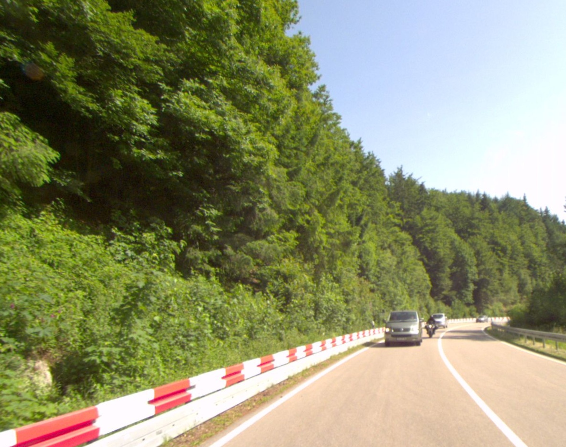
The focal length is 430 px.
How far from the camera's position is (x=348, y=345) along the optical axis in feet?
64.0

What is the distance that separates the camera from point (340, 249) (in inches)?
1235

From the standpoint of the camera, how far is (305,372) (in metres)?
12.3

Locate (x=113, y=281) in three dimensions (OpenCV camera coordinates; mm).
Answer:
(-3660, 1395, 10899)

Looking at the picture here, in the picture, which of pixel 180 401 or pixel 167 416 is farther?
pixel 180 401

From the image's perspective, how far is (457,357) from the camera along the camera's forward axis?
15208 millimetres

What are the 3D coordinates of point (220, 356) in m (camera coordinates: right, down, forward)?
(-1.39, 3.10, 10.31)

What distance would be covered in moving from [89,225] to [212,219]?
148 inches

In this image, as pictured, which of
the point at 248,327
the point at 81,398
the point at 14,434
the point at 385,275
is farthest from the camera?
the point at 385,275

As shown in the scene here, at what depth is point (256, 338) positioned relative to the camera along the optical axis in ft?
46.3

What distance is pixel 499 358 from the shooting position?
14382 mm

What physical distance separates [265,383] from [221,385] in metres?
2.12

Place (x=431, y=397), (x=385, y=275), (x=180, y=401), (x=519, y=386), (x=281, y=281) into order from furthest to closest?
(x=385, y=275)
(x=281, y=281)
(x=519, y=386)
(x=431, y=397)
(x=180, y=401)

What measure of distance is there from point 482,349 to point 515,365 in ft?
22.3

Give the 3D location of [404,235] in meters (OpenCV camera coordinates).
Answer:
(21.55, 1.75, 74.71)

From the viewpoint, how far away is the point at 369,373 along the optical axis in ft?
39.0

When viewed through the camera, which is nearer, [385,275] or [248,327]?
[248,327]

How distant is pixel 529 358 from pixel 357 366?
22.0 ft

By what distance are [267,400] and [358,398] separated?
6.14 feet

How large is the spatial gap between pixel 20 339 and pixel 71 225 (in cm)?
799

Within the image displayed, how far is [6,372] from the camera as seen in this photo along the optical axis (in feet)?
21.1

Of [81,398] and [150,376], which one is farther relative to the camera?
[150,376]

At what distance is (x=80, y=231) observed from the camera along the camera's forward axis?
13473 mm
